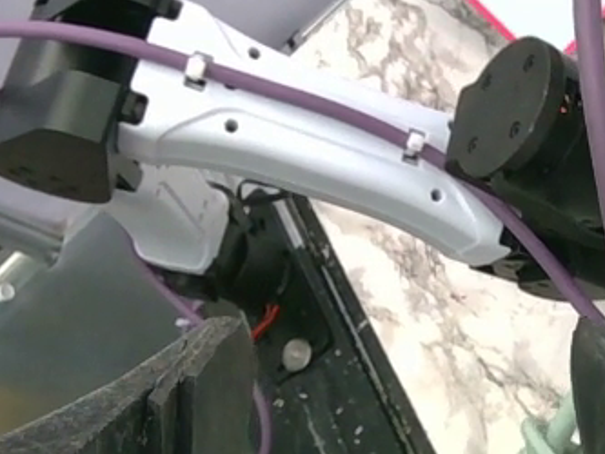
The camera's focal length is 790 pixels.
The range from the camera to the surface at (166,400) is one hundred seven millimetres.
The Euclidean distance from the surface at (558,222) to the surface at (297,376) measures four hundred twenty-two millimetres.
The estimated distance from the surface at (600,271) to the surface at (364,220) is three hundred eighty-two millimetres.
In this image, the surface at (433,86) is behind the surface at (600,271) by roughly three hundred eighty-one millimetres.
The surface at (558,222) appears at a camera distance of three hundred three millimetres.
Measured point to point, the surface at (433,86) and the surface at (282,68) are four hundred one millimetres apart.
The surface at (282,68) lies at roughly three hundred forty-two millimetres from the camera.
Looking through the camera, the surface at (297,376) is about six hundred ninety-one millimetres away.
